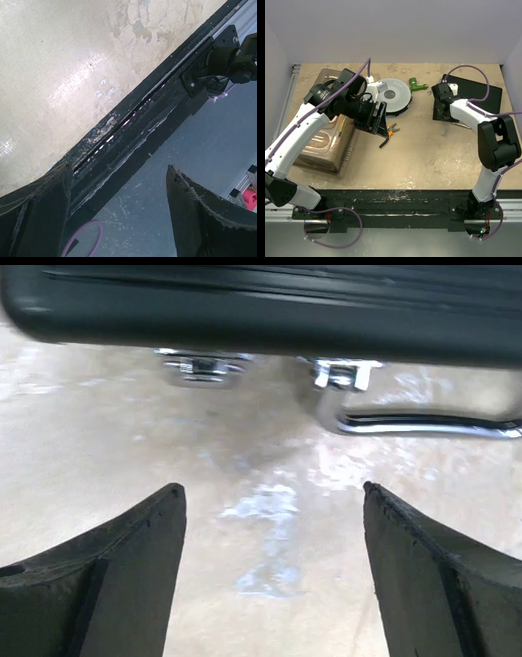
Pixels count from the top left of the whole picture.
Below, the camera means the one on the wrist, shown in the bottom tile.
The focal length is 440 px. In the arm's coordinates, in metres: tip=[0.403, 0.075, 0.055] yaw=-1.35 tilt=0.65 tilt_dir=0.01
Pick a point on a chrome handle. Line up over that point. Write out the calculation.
Chrome handle: pixel (440, 419)
Spot straight below the gripper: (260, 464)
Error right in the image ≈ 0.080 m
Error up in the image ≈ 0.018 m
Image right, in the arm's axes = (cos(yaw), sin(yaw)) = (cos(-1.35), sin(-1.35)) = (0.219, -0.976)
Image up, in the arm's axes = (-sin(yaw), cos(yaw)) = (0.976, 0.219)
Move = error right × image right + error up × image up = 0.080 × (0.219, -0.976) + 0.018 × (0.976, 0.219) = (0.035, -0.074) m
Target = tip + move = (0.403, 0.075) + (0.035, -0.074) = (0.438, 0.001) m
Length of the move = √(0.035² + (-0.074)²) = 0.082 m
Lined up already (within 0.02 m)? 0.082 ≥ 0.02, so no
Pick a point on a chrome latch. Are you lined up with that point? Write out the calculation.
Chrome latch: pixel (197, 366)
Spot straight below the gripper: (260, 464)
Error right in the image ≈ -0.024 m
Error up in the image ≈ 0.044 m
Image right, in the arm's axes = (cos(yaw), sin(yaw)) = (cos(-1.35), sin(-1.35)) = (0.219, -0.976)
Image up, in the arm's axes = (-sin(yaw), cos(yaw)) = (0.976, 0.219)
Move = error right × image right + error up × image up = -0.024 × (0.219, -0.976) + 0.044 × (0.976, 0.219) = (0.038, 0.033) m
Target = tip + move = (0.403, 0.075) + (0.038, 0.033) = (0.441, 0.108) m
Length of the move = √(0.038² + 0.033²) = 0.050 m
Lined up (within 0.02 m)? 0.050 ≥ 0.02, so no
